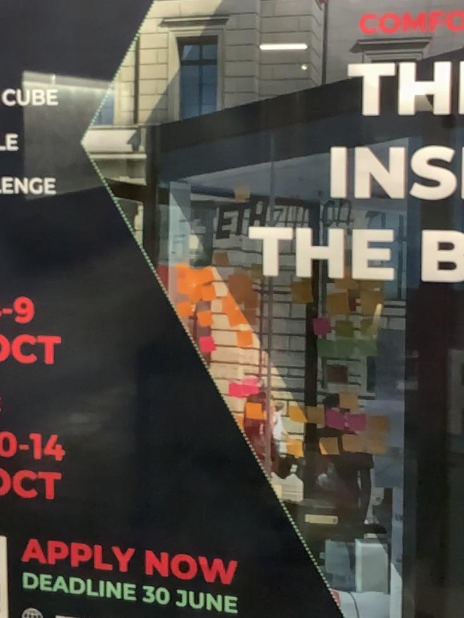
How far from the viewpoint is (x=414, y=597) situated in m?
1.07

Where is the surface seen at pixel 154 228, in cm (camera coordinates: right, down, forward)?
(-8, -8, 106)

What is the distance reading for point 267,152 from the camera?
3.35 ft

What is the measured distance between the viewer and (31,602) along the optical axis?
117cm

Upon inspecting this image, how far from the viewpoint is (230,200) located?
1038mm

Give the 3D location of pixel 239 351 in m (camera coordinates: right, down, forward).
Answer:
(0.01, 0.04, 1.07)

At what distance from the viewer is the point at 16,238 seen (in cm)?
110

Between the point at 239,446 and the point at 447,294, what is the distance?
268 mm

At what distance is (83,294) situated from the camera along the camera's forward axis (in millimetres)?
1097

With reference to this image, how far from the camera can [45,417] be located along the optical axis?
3.71 feet

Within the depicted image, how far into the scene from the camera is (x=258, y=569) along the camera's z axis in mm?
1105

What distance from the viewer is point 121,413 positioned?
111 centimetres

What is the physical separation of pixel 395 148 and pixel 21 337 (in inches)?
17.8

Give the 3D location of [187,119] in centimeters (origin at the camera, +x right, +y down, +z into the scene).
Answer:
(-5, -19, 103)
